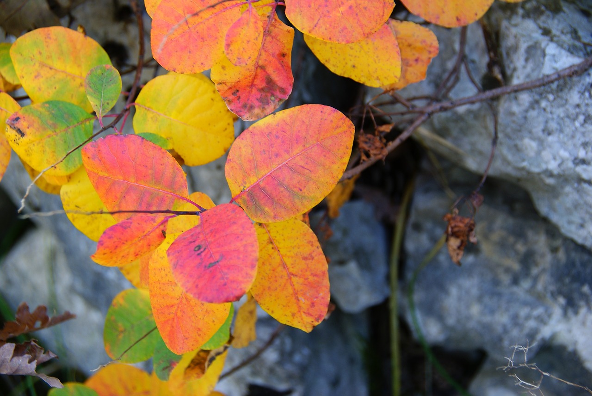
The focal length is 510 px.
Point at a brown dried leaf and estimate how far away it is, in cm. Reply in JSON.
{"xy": [459, 234], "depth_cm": 27.3}
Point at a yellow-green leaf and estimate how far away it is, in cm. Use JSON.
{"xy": [186, 116], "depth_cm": 23.6}
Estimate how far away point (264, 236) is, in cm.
21.4
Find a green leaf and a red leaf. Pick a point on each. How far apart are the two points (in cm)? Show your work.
Green leaf: pixel (130, 327), depth: about 25.9 cm
Red leaf: pixel (134, 175), depth: about 20.6 cm
Offset in the image plane: about 7.7 cm
Depth offset = 25.9 - 20.6 = 5.3 cm
Distance = sqrt(offset in the image plane^2 + depth offset^2) = sqrt(7.7^2 + 5.3^2) = 9.3 cm
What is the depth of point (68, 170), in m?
0.23
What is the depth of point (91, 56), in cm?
24.3
